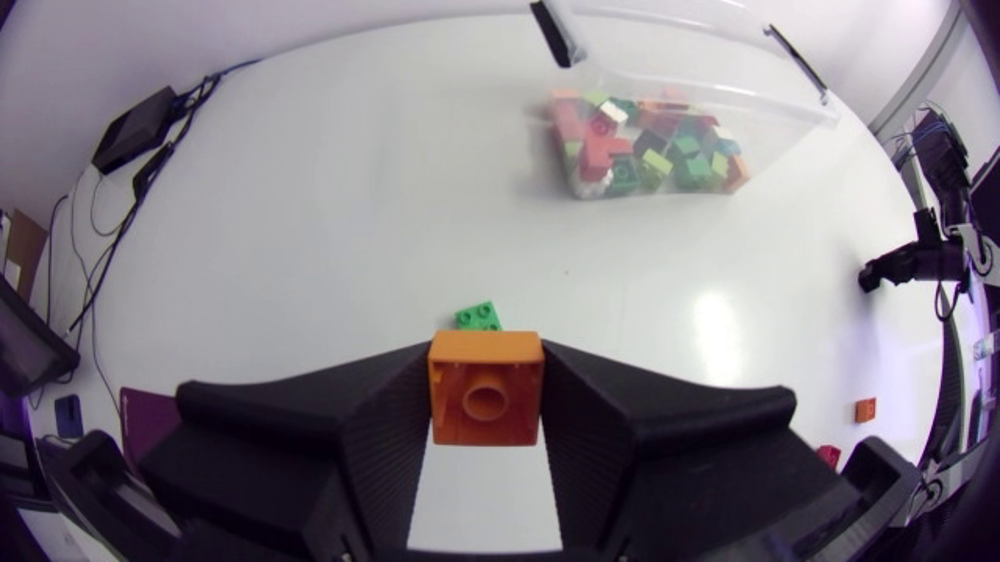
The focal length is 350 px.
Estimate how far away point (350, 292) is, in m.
0.308
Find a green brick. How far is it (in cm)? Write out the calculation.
Location: (477, 317)
Edges: (455, 316), (496, 316)
Size in pixels = 496 - 455 = 41 px
Physical size ≈ 3.2 cm
Distance = focal length * physical size / size in pixels = 350 * 3.2 / 41 = 27.3 cm
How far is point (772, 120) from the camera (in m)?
0.208
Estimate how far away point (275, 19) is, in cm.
42.1
